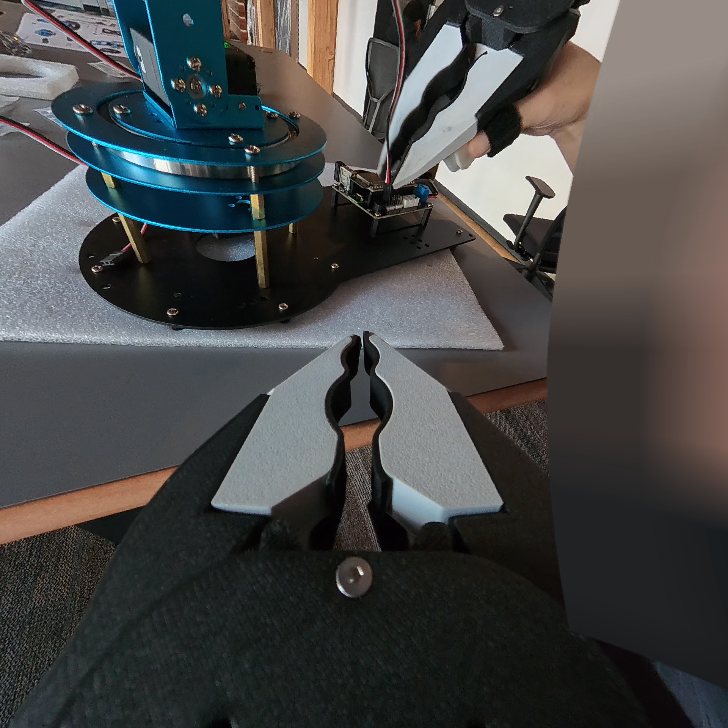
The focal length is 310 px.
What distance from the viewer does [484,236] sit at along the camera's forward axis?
277.8cm

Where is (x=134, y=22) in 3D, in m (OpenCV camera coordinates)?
(-0.103, -0.152, 0.136)

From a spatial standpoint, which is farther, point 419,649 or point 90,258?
point 90,258

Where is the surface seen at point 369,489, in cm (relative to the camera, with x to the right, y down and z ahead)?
(2.2, 47.7, 116.2)

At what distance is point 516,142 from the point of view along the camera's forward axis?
2.430m

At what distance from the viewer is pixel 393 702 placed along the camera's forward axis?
3.8 cm

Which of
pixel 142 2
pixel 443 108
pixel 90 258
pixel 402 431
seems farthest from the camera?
pixel 443 108

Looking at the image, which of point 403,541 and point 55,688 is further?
point 403,541

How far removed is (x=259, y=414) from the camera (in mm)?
88

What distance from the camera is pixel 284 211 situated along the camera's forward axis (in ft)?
0.527

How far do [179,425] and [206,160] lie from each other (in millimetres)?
109

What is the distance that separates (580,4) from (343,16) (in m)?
6.648

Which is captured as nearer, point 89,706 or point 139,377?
point 89,706

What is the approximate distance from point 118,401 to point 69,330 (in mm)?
52

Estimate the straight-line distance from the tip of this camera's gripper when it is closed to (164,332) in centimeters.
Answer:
10.4

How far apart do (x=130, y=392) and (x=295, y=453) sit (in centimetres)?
11.0

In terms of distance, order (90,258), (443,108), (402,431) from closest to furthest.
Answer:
(402,431) < (90,258) < (443,108)

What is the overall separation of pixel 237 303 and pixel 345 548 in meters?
1.070

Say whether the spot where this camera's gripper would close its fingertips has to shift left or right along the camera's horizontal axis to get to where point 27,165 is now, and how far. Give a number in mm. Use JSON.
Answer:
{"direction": "left", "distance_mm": 275}

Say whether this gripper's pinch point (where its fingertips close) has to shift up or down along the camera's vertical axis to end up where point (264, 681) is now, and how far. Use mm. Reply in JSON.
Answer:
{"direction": "down", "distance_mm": 56}

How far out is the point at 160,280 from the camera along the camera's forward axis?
0.173 metres

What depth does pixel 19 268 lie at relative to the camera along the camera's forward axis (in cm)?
17.1

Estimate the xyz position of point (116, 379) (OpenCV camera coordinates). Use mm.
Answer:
(-115, 7, 142)

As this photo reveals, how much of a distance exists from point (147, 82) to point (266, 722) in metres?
0.221

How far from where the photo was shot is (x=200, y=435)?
13.2 centimetres

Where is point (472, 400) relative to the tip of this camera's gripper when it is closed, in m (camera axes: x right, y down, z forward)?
(0.062, 0.035, 0.021)

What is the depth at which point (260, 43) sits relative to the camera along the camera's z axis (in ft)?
12.138
